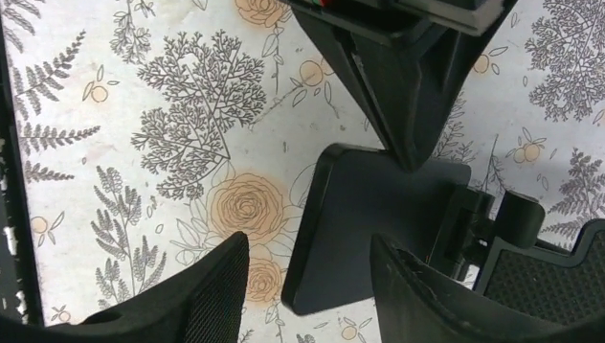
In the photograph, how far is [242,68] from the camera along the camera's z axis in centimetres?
20.5

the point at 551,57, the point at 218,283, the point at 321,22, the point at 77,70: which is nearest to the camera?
the point at 218,283

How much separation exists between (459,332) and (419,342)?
0.079 feet

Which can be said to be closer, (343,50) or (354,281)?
(343,50)

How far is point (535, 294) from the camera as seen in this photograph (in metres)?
0.143

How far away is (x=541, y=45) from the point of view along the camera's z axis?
22.2cm

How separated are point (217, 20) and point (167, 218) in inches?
4.00

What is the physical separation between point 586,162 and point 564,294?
135mm

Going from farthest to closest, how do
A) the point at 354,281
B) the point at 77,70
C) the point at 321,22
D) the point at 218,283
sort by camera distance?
the point at 77,70, the point at 354,281, the point at 321,22, the point at 218,283

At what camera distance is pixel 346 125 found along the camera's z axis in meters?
0.218

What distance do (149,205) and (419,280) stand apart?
15.8 centimetres

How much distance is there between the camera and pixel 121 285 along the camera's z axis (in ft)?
0.720

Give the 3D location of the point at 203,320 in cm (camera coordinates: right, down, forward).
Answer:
(-2.2, 3.3, 9.1)

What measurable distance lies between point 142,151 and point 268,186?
65mm

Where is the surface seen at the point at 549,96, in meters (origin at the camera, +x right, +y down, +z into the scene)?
(0.139, -0.042, 0.229)

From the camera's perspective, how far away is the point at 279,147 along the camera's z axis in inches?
8.49

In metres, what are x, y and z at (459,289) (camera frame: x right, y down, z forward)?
(0.035, 0.027, 0.091)

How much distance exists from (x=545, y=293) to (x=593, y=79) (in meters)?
0.152

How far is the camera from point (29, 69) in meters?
0.193

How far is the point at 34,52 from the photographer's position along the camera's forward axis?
19.2cm

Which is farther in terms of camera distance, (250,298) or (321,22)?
(250,298)

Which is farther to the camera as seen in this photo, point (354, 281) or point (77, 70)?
point (77, 70)

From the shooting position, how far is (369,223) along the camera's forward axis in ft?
0.530
